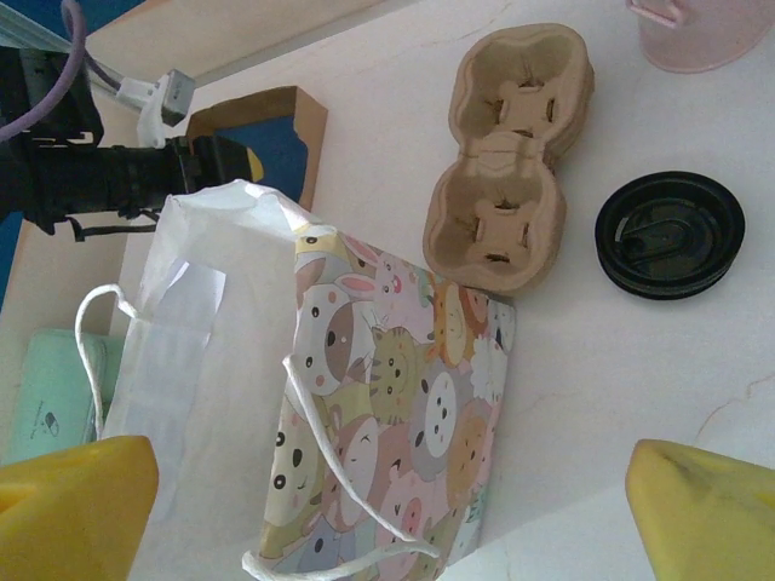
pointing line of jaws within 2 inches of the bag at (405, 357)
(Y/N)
N

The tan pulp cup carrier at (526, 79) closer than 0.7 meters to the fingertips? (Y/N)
Y

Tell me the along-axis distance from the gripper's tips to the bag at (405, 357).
Measured along the approach axis, the fingertips are short of the bag at (405, 357) by 14.8 centimeters.

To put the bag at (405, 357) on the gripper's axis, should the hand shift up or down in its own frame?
In the gripper's own frame, the vertical direction toward the bag at (405, 357) is down.

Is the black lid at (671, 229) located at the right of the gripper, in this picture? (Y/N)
Y

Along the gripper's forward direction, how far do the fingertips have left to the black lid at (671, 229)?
The remaining forward travel before the fingers are even with the black lid at (671, 229) is 25.9 centimeters.

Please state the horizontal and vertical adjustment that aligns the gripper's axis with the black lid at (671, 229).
The alignment correction needed for the black lid at (671, 229) in the end effector's frame is 20.3 centimeters right and 4.2 centimeters down.

